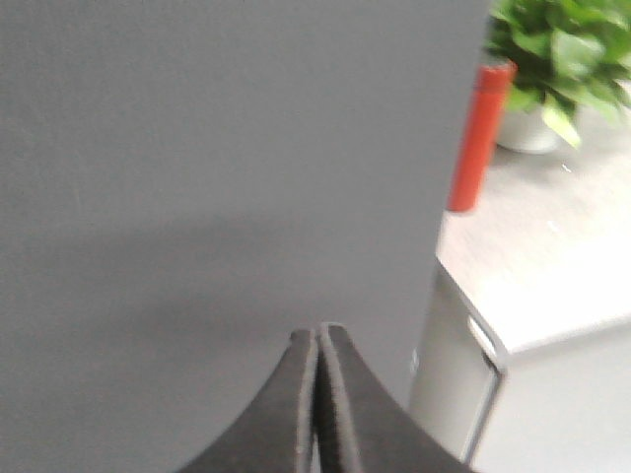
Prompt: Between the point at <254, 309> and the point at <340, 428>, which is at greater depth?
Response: point at <254, 309>

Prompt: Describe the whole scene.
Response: A large, plain grey surface fills most of the view, with the dark tip of a gripper at the bottom centre. To the right, a blurry pale surface holds a red cylindrical object and a leafy green plant in a white pot.

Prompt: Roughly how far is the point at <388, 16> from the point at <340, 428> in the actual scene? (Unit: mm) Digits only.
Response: 236

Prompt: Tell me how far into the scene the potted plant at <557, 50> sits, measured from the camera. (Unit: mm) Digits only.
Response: 709

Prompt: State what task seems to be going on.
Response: The gripper seems to be close to a large grey panel, but the exact task isn't clear.

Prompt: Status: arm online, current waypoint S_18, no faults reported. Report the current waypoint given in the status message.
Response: S_18

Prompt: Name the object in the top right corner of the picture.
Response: A green potted plant

